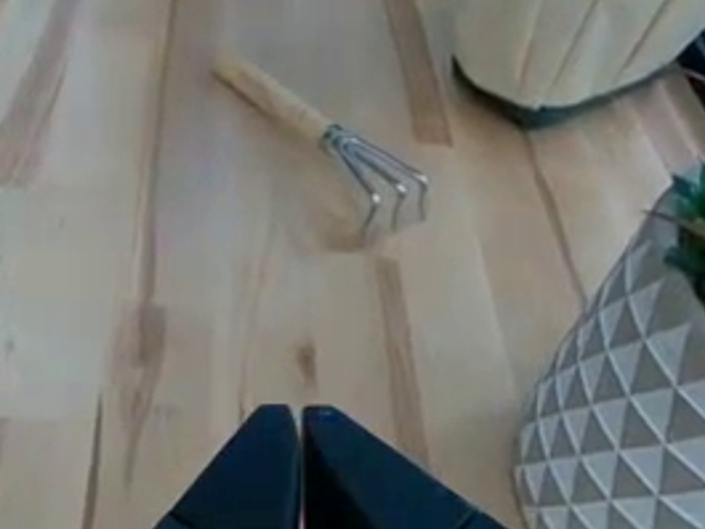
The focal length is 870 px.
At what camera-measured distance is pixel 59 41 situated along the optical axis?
18.94 inches

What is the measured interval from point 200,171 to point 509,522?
22.1cm

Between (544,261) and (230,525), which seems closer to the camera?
(230,525)

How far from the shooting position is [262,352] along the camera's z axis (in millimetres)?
362

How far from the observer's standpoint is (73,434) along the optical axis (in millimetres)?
309

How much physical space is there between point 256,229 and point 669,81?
13.32 inches

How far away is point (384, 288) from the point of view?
0.407 m

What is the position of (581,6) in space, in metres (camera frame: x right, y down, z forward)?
(0.116, -0.133, 0.474)

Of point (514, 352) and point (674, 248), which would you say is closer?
point (674, 248)

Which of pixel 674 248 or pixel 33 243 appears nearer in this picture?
pixel 674 248

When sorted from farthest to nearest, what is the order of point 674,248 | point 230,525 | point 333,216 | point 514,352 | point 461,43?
point 461,43, point 333,216, point 514,352, point 674,248, point 230,525

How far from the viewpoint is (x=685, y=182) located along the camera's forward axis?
0.292 meters

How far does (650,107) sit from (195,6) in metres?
0.294

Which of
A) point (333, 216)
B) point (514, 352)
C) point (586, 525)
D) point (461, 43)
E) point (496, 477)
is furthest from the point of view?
point (461, 43)

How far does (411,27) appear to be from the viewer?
58.3cm

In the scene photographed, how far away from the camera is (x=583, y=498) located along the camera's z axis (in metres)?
0.299

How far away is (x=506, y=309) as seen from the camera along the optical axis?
417 mm

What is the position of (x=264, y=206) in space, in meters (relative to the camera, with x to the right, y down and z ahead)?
(-0.044, -0.029, 0.426)

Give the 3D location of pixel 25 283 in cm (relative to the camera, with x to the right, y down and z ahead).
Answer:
(-13.9, 0.8, 35.3)

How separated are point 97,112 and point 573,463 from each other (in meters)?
0.292

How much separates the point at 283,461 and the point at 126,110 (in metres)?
0.397

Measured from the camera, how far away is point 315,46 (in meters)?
0.540
